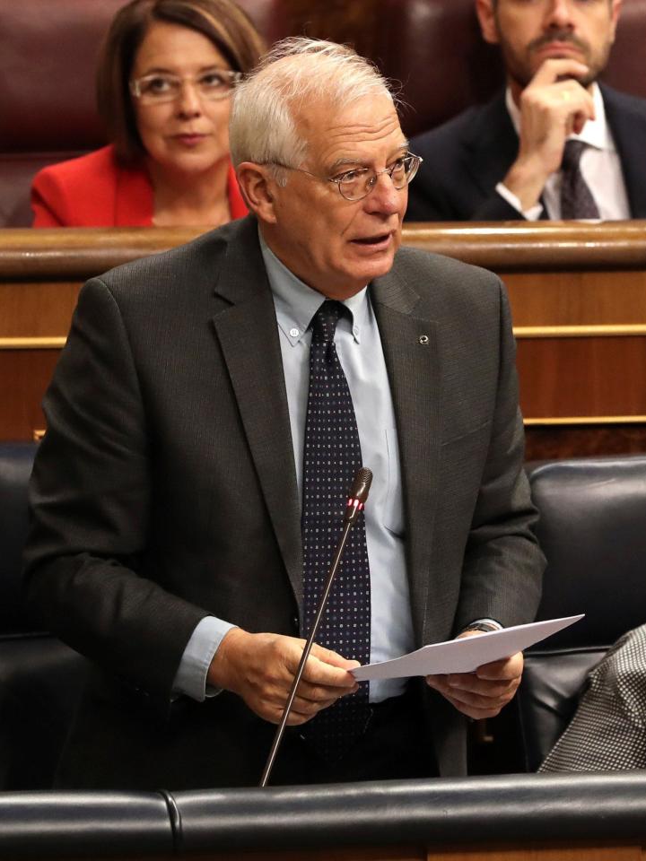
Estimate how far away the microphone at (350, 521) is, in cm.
1042.7
